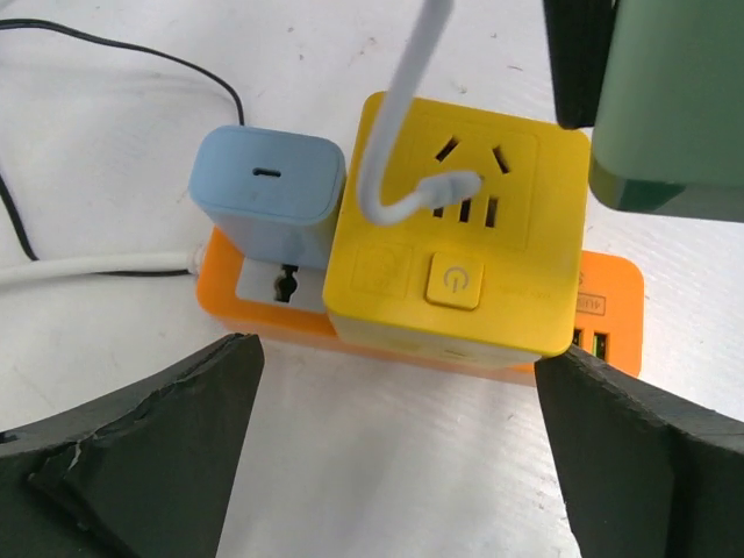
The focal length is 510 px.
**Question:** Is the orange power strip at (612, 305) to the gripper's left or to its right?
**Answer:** right

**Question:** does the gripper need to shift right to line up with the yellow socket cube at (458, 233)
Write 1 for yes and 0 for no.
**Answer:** 1

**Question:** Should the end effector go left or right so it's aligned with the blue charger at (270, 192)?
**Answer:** left

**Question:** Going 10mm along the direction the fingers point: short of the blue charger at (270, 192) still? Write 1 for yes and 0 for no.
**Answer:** 1

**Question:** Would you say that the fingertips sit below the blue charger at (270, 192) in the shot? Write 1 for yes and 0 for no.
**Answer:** 1

